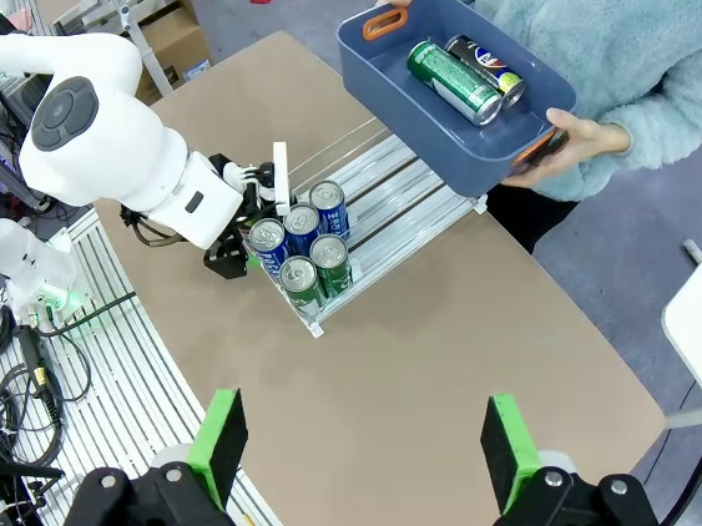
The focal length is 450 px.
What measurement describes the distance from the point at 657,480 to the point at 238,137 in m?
1.870

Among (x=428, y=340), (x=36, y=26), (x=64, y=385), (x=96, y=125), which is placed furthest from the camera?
(x=36, y=26)

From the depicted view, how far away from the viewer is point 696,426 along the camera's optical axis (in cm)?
138.3

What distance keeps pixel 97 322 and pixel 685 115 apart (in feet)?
3.799

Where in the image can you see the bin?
[370,62]

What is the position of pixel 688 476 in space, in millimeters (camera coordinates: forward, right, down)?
(1309, 1382, 864)

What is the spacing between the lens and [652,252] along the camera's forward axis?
1.675 m

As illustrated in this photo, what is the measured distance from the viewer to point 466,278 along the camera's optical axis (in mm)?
733

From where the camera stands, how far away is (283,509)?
0.610m

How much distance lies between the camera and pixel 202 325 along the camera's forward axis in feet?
2.398

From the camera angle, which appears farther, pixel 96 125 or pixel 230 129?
pixel 230 129

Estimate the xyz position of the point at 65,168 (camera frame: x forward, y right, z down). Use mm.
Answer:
(306, -229, -77)

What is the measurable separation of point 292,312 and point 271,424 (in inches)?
7.32

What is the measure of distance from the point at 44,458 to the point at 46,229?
1.491 m

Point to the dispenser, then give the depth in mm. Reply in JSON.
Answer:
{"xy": [397, 187], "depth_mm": 805}

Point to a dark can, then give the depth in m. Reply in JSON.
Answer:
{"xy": [490, 70], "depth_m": 0.540}

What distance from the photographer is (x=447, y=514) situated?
1.943 ft

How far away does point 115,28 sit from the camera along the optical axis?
1832 mm

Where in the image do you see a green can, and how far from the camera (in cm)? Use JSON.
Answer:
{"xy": [445, 80], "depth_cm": 55.0}

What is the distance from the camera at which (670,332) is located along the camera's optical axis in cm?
67.6

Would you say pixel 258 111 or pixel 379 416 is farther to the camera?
pixel 258 111
